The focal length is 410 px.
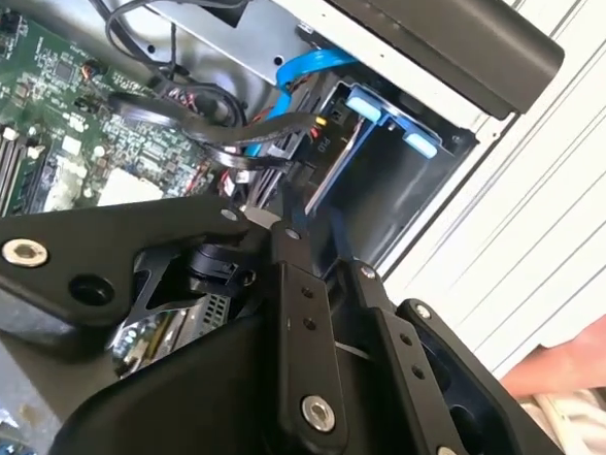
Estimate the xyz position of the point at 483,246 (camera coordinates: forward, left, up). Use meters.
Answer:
(0.393, -0.172, -0.018)

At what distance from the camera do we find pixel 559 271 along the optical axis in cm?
40.3

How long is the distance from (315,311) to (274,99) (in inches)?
10.63

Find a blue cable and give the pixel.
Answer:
(310,66)

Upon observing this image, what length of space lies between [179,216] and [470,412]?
86 millimetres

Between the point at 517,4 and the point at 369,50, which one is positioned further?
the point at 517,4

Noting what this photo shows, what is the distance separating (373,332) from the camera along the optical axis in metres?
0.098

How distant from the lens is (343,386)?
0.279 feet

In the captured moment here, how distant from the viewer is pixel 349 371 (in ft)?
0.294

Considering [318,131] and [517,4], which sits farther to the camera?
[517,4]

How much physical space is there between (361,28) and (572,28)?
0.782 ft

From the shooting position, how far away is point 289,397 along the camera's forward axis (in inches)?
2.62

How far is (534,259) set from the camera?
0.397 meters

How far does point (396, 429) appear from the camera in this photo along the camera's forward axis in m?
0.076

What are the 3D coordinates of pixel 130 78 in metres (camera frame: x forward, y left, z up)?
(0.315, 0.135, 0.116)

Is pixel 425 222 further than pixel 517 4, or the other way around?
pixel 517 4

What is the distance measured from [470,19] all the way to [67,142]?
0.315 meters

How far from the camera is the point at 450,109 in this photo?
17.8 centimetres
